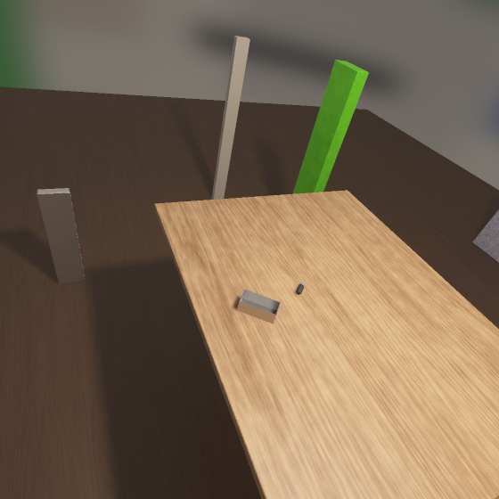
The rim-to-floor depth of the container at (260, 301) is 4.0 cm.
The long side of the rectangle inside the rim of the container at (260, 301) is 11.5 cm.
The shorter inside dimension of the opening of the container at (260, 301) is 5.2 cm.
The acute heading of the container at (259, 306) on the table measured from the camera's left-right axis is 17 degrees.
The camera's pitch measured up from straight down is 51 degrees.
